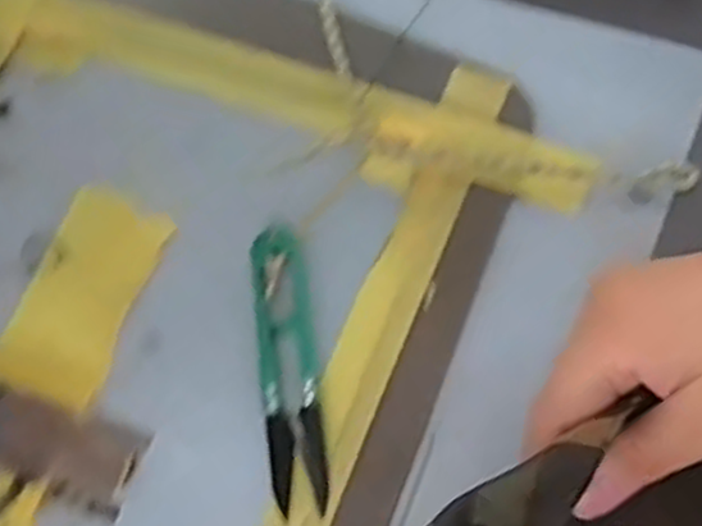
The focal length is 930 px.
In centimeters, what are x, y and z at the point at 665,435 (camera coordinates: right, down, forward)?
(9.5, 5.3, 27.3)

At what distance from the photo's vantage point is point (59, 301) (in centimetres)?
38.5

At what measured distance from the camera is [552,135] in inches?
14.14

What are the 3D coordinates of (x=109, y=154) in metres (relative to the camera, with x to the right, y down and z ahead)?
(-0.097, -0.045, 0.403)

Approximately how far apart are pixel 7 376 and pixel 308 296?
11.6 centimetres

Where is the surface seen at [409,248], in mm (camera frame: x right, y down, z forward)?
(23, -5, 359)

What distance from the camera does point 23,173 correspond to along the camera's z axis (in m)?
0.41

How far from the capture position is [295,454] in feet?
1.14

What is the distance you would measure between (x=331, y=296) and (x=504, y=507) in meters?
0.14

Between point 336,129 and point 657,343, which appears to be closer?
point 657,343

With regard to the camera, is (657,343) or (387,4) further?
(387,4)

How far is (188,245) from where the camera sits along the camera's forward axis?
1.256 ft

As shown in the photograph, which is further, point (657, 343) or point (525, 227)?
point (525, 227)

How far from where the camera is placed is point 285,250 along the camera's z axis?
361 mm

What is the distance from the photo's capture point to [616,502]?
0.28 metres

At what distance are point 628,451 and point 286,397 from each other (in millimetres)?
131

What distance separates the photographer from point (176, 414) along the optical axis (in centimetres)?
36.3

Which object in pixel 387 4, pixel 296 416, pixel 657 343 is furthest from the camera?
pixel 387 4

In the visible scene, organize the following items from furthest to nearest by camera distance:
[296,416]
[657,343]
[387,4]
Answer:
[387,4]
[296,416]
[657,343]

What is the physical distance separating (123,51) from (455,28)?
0.461ft

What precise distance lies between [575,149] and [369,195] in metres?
0.08

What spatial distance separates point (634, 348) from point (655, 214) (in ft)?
0.30

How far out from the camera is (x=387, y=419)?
34.6 centimetres
